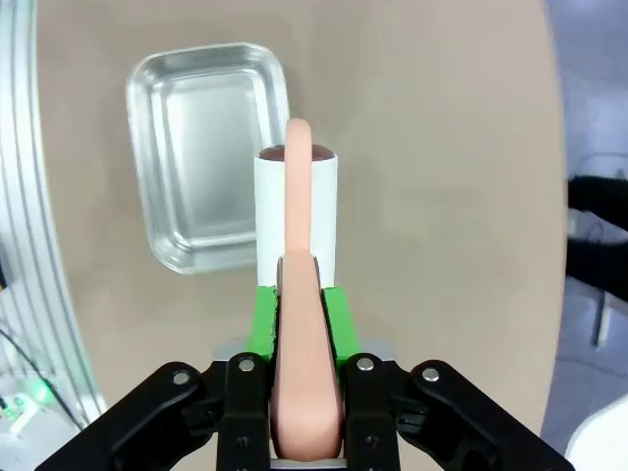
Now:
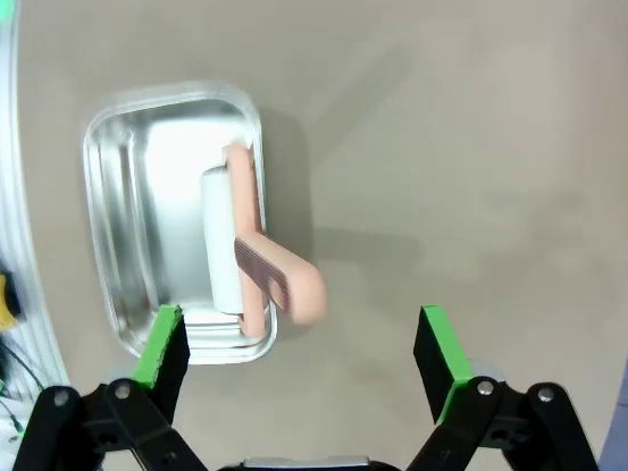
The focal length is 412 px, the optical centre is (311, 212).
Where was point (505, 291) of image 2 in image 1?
[461, 206]
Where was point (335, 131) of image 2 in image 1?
[329, 79]
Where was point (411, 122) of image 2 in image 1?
[385, 74]
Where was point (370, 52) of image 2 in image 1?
[355, 21]
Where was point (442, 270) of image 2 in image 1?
[412, 189]
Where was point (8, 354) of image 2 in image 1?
out of view
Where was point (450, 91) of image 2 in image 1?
[413, 52]
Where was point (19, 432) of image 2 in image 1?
[5, 410]
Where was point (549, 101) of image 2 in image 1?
[486, 62]
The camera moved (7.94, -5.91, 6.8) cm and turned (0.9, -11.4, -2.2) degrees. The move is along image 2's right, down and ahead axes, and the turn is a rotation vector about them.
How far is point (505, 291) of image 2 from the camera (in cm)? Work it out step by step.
Match in image 1: (461, 206)
Lens distortion: too large to triangulate
Depth ~ 31.9 cm
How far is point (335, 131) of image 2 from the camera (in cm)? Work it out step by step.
Match in image 1: (329, 79)
Lens distortion: small
With the camera's turn undone = (329, 79) rotated by (-0.9, 11.4, 2.2) degrees = (418, 85)
Shift in x = 418 - 335 = 83 px
Pixels from centre = 418 - 311 = 107 px
Depth = (focal length * move right - pixels from centre * move ahead) / shift = (412 * 7.94 - 107 * 6.8) / 83 = (3271.28 - 727.6) / 83 = 2543.68 / 83 = 30.6 cm
